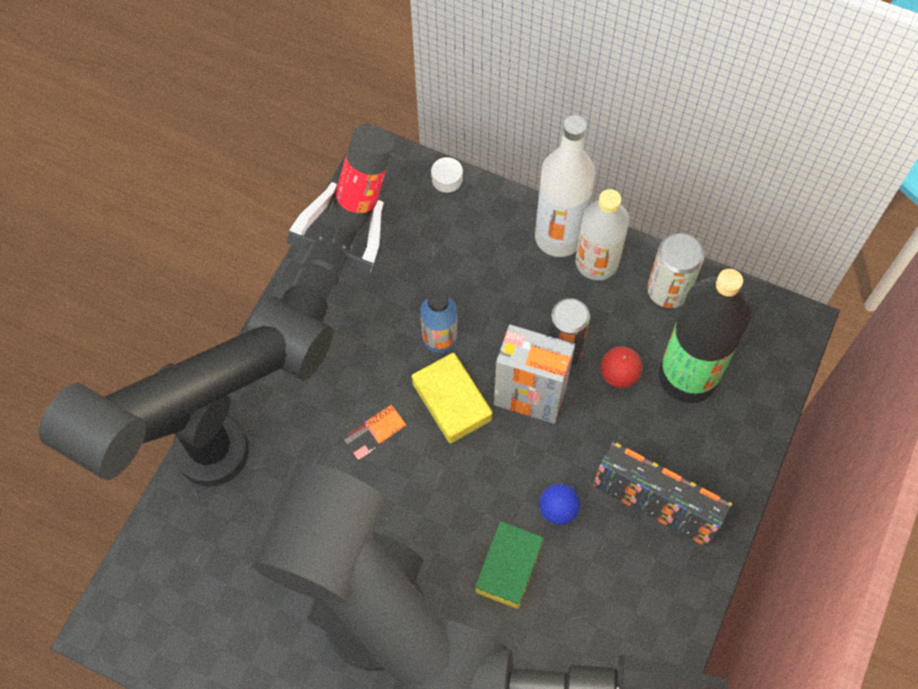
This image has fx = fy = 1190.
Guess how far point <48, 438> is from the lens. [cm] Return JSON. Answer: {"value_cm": 133}
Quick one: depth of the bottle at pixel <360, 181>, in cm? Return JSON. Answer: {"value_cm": 169}
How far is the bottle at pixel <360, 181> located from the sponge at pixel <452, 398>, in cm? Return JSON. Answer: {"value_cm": 34}
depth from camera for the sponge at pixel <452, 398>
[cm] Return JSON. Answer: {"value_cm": 172}
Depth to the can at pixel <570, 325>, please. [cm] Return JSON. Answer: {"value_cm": 166}
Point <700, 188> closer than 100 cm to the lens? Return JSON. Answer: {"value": false}
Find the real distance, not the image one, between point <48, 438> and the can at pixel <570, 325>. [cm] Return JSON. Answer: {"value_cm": 71}
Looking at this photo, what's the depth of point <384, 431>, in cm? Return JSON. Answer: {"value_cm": 174}
